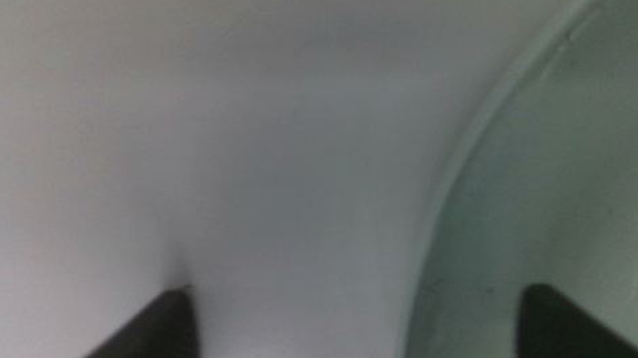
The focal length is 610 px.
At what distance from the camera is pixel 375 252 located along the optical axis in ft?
0.376

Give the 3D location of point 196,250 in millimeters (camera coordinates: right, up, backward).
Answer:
(-22, -13, -110)

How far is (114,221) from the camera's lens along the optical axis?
10.6 centimetres

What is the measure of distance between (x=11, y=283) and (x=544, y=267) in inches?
3.89

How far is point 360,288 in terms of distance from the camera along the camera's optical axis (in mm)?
117

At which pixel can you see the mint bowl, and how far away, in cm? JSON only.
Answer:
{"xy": [605, 183], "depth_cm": 11.6}

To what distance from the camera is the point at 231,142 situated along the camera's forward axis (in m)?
0.104

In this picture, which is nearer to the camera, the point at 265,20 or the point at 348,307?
the point at 265,20

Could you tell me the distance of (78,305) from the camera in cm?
11.0

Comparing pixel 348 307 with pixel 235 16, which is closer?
pixel 235 16

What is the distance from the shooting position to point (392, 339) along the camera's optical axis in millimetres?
122

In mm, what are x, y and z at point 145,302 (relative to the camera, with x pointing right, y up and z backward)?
(-32, -23, -112)

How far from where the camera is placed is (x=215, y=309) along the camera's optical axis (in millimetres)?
115

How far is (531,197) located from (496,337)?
1.23 inches

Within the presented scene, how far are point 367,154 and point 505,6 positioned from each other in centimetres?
3.4

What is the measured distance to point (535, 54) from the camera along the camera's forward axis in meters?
0.105

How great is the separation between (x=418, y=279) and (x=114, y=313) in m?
0.057
